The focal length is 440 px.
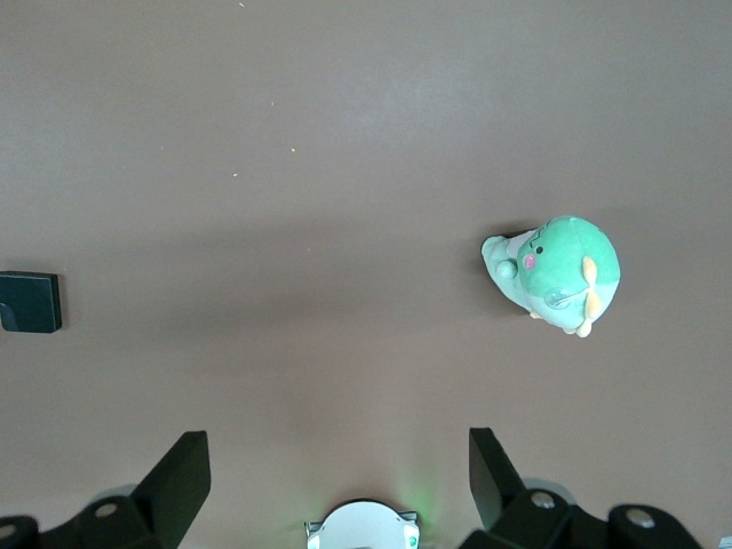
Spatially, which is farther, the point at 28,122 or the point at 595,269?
the point at 28,122

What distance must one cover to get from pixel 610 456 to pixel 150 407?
2.438 ft

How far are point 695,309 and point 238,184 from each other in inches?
27.25

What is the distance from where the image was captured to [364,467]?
0.715 meters

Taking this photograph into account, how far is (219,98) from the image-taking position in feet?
1.822

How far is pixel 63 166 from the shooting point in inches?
22.43

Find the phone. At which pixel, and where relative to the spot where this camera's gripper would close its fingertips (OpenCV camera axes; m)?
[29, 302], offset (-0.453, -0.024, 0.434)

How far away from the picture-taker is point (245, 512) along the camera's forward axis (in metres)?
0.730

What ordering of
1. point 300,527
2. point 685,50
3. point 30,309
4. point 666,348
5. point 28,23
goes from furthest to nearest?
1. point 300,527
2. point 666,348
3. point 30,309
4. point 685,50
5. point 28,23

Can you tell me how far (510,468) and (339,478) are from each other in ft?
2.182

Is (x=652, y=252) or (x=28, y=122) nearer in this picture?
(x=28, y=122)

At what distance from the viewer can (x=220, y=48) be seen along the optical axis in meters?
0.540

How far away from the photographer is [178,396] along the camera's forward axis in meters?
0.666

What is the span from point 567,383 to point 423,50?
20.83 inches

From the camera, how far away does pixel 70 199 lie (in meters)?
0.581

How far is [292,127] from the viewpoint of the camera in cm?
56.8

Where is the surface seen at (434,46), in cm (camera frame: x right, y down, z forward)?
(8.1, -28.7, 54.9)

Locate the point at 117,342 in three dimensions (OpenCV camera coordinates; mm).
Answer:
(-366, 96, 639)
